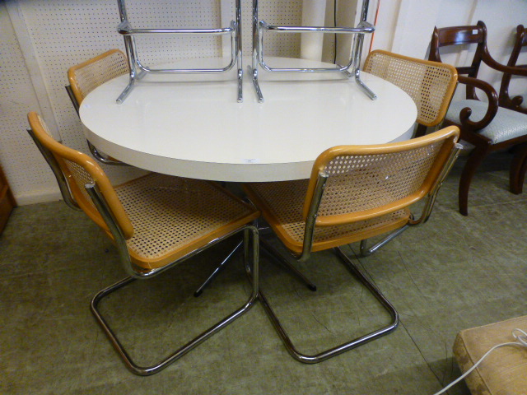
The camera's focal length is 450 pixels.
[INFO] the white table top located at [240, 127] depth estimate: 1.37 m
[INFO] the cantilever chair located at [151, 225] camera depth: 1.46 m
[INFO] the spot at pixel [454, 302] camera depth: 1.83 m
